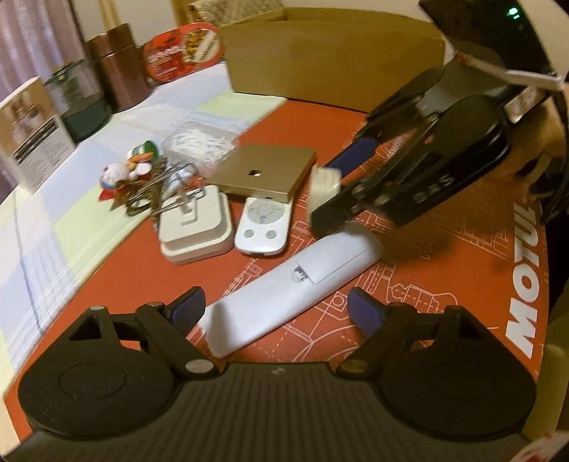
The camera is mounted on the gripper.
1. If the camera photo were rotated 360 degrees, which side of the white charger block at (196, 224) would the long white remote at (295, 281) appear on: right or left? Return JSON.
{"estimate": "right"}
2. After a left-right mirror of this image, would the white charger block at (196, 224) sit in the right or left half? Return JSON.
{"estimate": "right"}
